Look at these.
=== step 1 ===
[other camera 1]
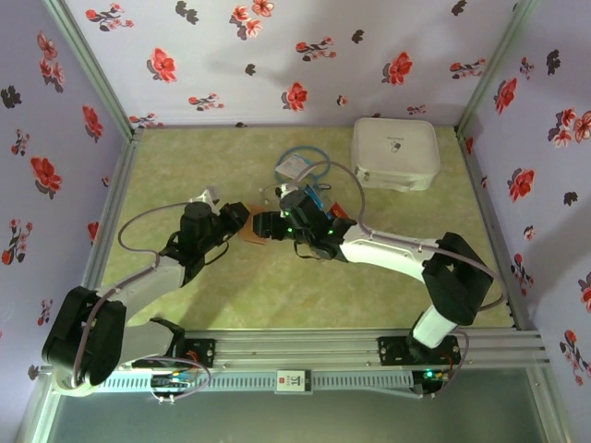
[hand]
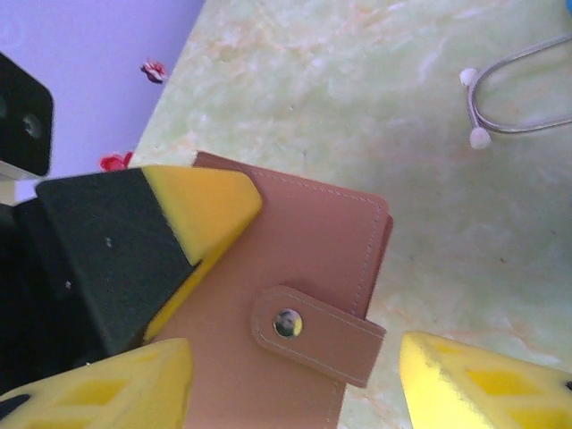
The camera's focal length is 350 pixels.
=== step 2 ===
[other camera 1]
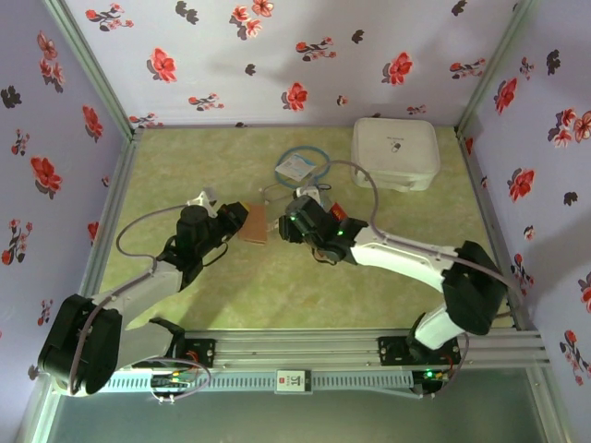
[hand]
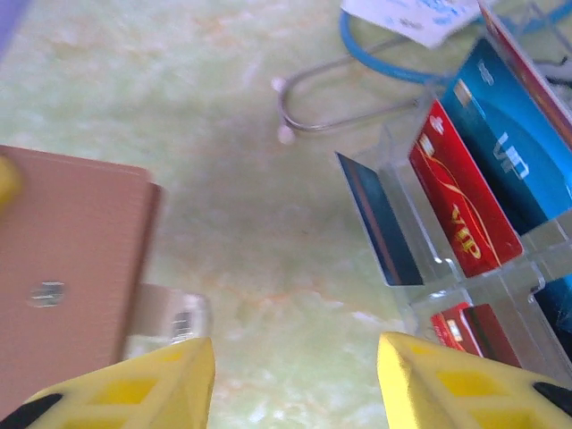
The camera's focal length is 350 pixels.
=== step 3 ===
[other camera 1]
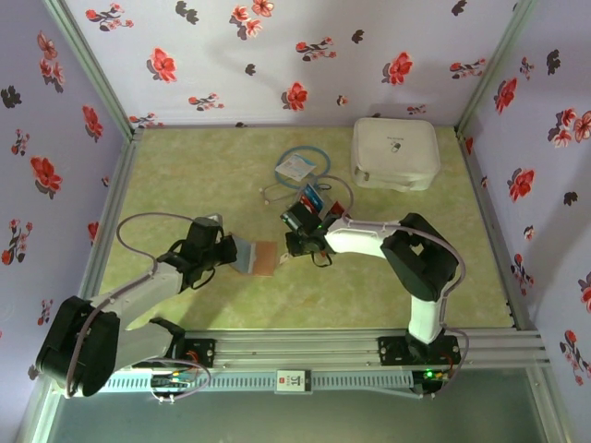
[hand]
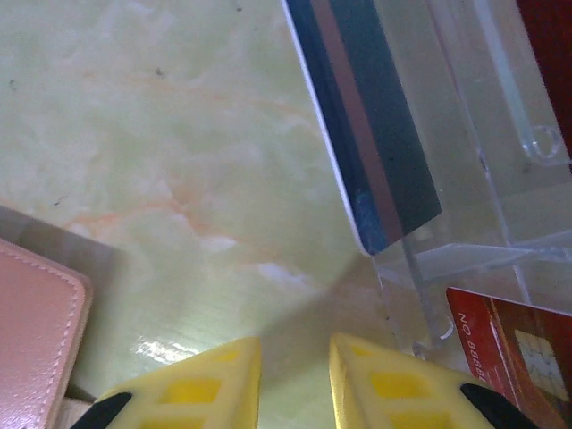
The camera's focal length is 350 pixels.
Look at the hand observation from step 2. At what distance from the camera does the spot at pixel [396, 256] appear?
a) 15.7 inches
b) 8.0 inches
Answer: b)
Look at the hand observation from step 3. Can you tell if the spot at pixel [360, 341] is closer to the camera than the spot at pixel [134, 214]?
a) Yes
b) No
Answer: a)
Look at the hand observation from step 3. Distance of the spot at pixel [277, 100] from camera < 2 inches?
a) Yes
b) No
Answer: b)
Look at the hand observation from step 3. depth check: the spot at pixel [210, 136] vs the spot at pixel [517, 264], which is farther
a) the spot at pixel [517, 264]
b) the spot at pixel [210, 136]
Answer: b)
